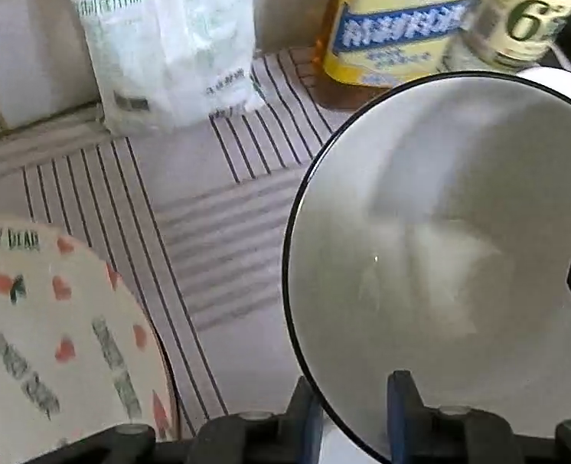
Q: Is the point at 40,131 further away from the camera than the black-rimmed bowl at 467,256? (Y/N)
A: Y
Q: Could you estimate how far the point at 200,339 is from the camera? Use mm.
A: I'd estimate 310 millimeters.
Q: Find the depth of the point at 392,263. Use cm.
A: 17.4 centimeters or so.
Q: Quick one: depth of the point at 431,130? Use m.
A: It's roughly 0.165 meters from the lens.
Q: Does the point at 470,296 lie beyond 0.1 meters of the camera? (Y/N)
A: Y
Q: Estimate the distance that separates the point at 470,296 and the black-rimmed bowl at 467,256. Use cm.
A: They're about 1.3 centimeters apart.
